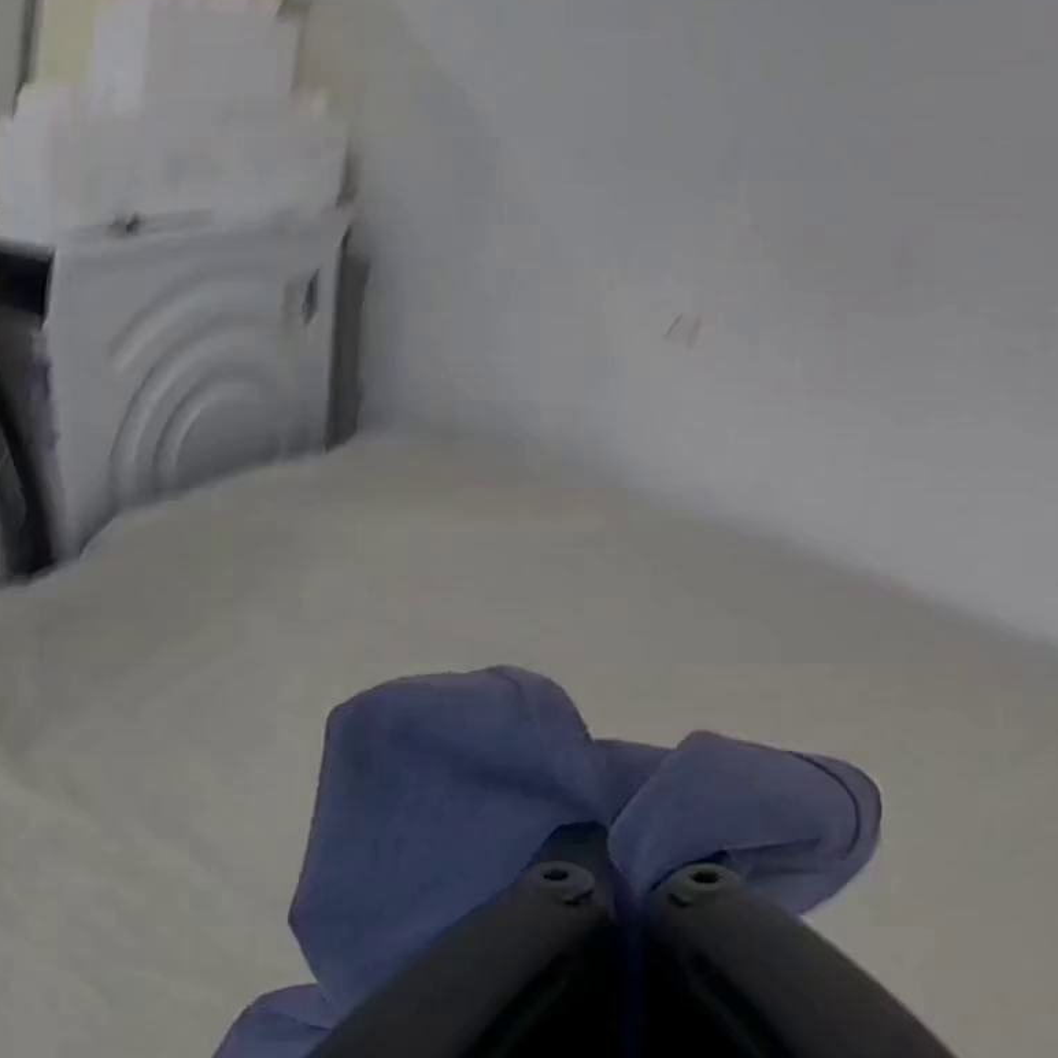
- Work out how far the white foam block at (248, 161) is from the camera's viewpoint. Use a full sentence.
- The estimated depth of the white foam block at (248, 161) from the camera is 100.4 centimeters.
